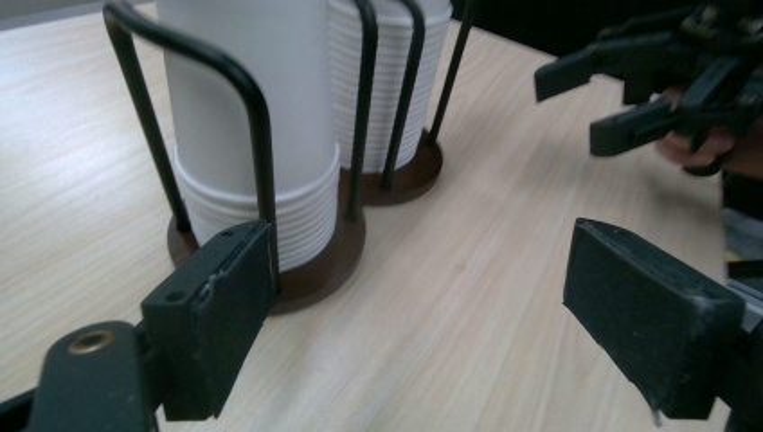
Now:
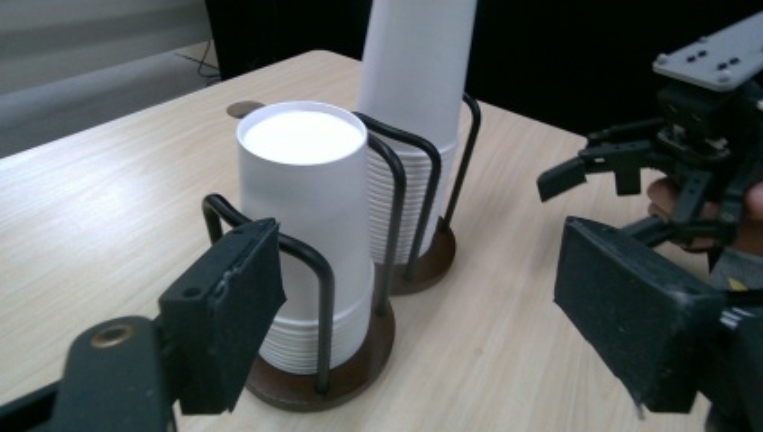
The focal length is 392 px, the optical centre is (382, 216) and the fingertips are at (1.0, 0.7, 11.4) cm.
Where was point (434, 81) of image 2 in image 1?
out of view
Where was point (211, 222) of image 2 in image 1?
[121, 49]
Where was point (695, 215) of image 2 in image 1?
[711, 98]
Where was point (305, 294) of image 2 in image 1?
[238, 150]
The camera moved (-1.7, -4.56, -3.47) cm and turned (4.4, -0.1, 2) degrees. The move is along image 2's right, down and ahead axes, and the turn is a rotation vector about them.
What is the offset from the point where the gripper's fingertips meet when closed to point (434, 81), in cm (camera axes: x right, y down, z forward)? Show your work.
Same point in image 1: out of view, so can't triangulate
Depth: about 21.4 cm
Right of the camera = (x - centre x) * depth / focal length = (434 - 382) * 21.4 / 392 = 2.8 cm
Down from the camera = (y - centre y) * depth / focal length = (81 - 216) * 21.4 / 392 = -7.4 cm
From the fingertips = (right, down, depth) - fingertips = (2.8, -7.4, 21.4) - (1.0, 0.7, 11.4) = (1.8, -8.1, 10.0) cm
Would closing now pinch that exact spot? no
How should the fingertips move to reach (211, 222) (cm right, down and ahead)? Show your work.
Same point in image 1: (121, 49)
Lens distortion: small
With the camera's turn undone = (121, 49) rotated by (-4.4, 0.1, -2) degrees = (124, 92)
Shift in y = 92 - 222 = -130 px
Pixels from centre = 92 - 216 = -124 px
Depth = (focal length * move down - pixels from centre * move ahead) / shift = (392 * (-4.56) - (-124) * (-3.47)) / (-130) = (-1787.52 - 430.28) / (-130) = -2217.8 / (-130) = 17.1 cm
Right of the camera = (x - centre x) * depth / focal length = (211 - 382) * 17.1 / 392 = -7.5 cm
Down from the camera = (y - centre y) * depth / focal length = (222 - 216) * 17.1 / 392 = 0.3 cm
From the fingertips = (right, down, depth) - fingertips = (-7.5, 0.3, 17.1) - (1.0, 0.7, 11.4) = (-8.5, -0.4, 5.7) cm
Would closing now pinch that exact spot? no
